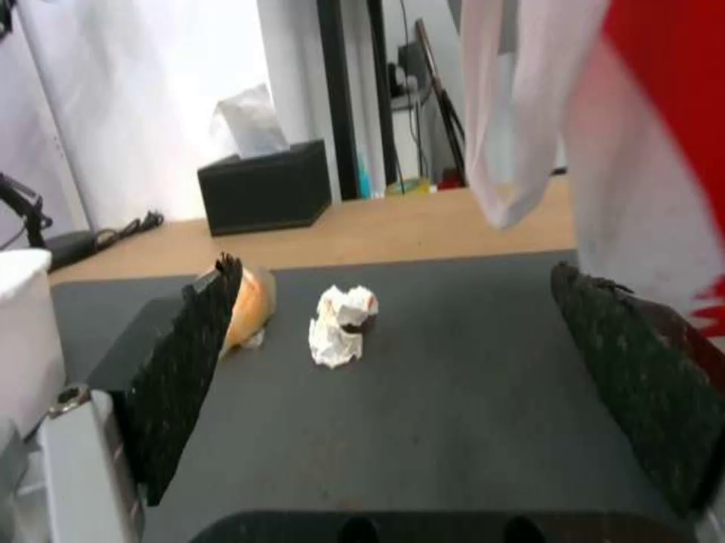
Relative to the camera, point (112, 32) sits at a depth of 721 millimetres.
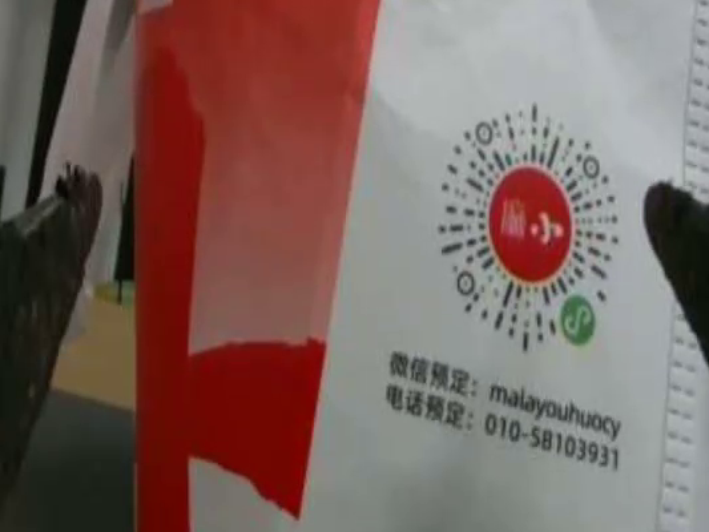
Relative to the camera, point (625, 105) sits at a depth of 174 millimetres.
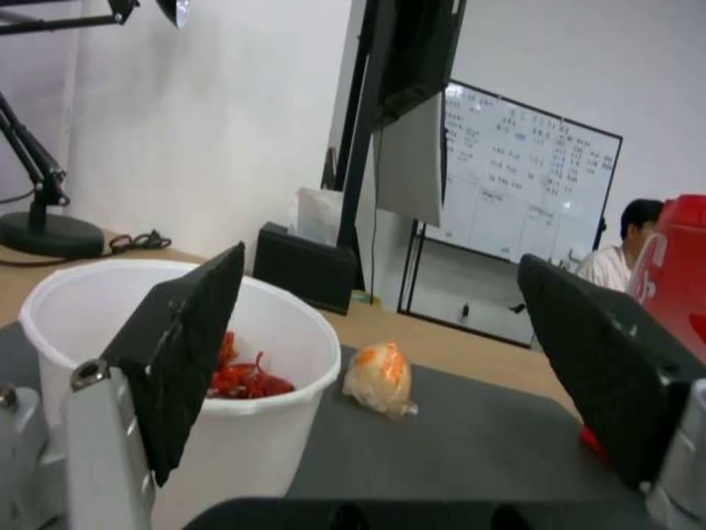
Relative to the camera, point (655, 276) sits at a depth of 394 millimetres.
